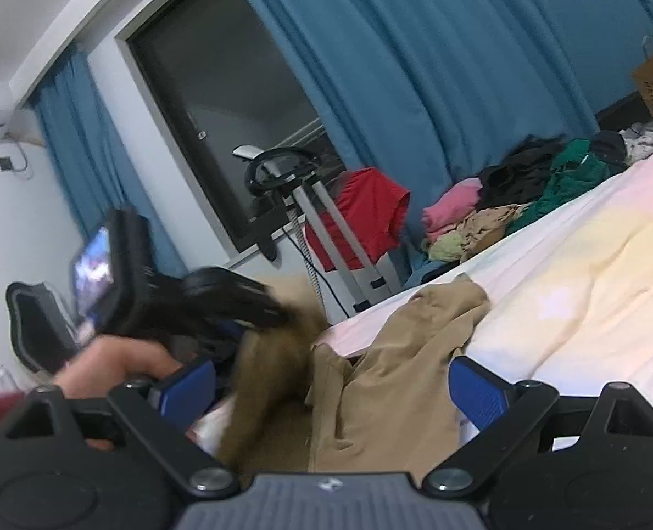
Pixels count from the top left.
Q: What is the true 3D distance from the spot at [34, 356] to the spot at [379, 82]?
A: I get 6.0 feet.
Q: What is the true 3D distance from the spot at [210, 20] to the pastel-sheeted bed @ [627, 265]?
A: I get 7.0 feet.
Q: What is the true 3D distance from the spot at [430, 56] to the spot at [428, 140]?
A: I get 1.2 feet.
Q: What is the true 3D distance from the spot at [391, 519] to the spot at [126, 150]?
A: I get 7.4 feet.
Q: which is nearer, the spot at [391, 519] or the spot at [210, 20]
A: The spot at [391, 519] sits closer.
